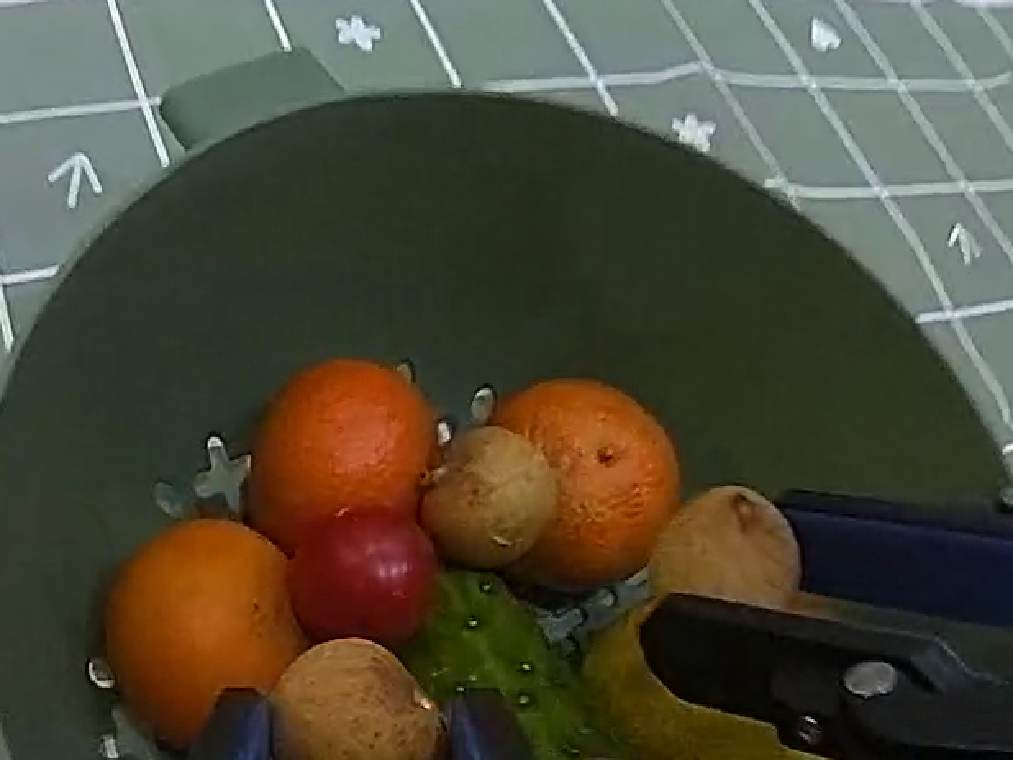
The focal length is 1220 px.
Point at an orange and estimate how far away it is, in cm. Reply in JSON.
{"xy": [200, 618], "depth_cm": 21.1}
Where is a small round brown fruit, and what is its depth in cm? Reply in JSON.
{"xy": [354, 721], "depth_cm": 14.6}
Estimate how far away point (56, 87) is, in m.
0.308
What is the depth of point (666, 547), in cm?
19.8
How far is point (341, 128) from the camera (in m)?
0.225
